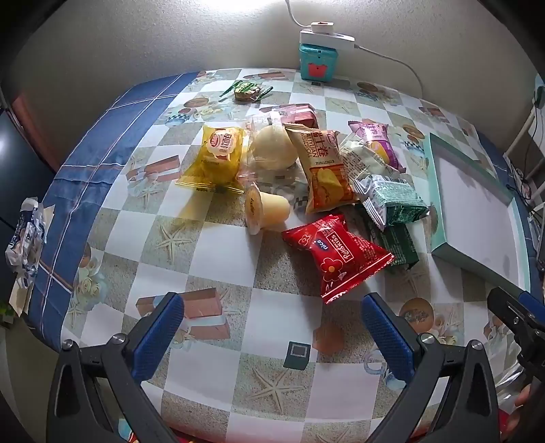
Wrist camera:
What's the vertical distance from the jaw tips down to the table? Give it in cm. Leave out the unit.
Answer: 6.0
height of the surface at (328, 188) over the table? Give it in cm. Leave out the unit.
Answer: 2.7
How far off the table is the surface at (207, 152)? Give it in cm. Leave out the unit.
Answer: 4.2
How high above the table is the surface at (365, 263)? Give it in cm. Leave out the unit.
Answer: 3.7
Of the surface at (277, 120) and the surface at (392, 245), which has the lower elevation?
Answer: surface at (392, 245)
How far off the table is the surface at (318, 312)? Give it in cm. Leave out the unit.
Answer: 0.0
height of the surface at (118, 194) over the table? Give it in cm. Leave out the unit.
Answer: 0.0
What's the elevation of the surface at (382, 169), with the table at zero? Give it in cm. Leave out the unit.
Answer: 3.5
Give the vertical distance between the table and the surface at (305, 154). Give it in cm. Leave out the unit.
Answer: 4.3
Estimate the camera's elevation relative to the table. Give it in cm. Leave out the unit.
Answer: 19.3
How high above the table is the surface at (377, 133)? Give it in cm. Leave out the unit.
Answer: 3.8
